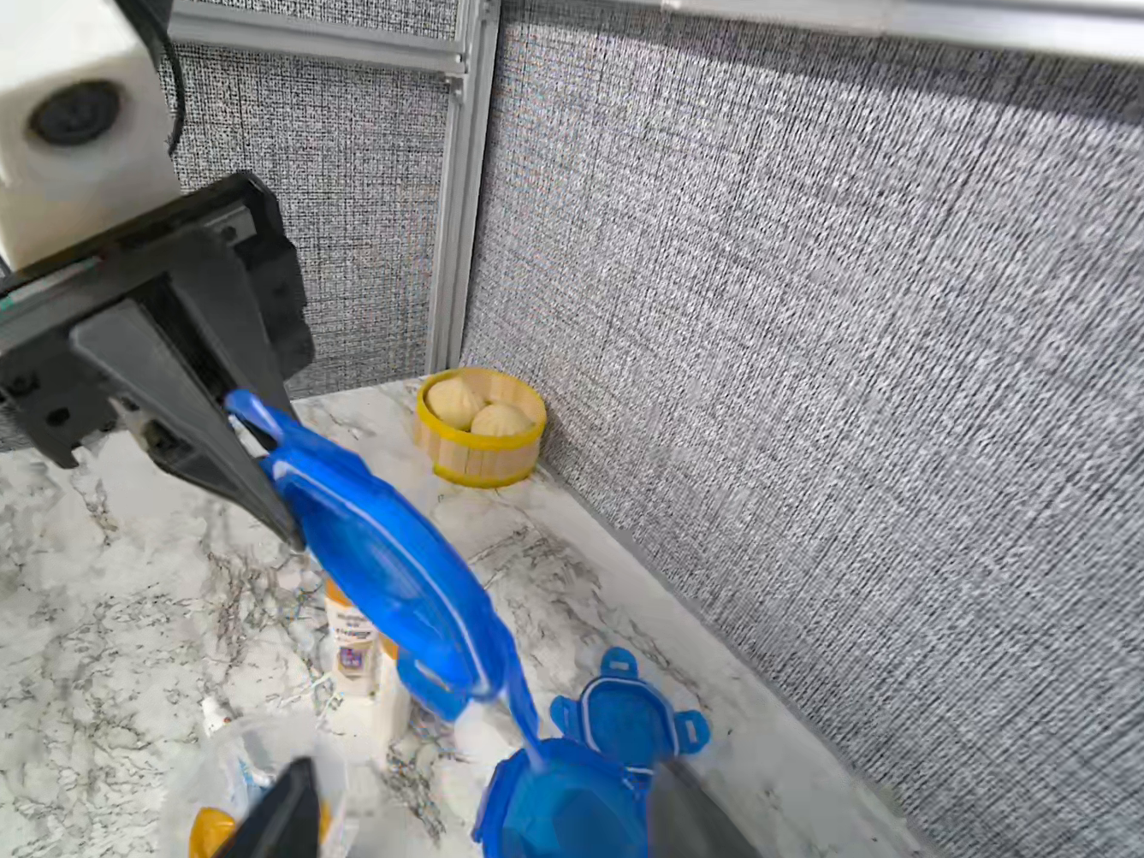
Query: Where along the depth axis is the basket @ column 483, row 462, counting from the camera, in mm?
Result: 675 millimeters
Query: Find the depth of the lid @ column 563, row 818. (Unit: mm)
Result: 282 millimeters
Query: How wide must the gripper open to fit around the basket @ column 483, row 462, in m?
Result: 0.150 meters
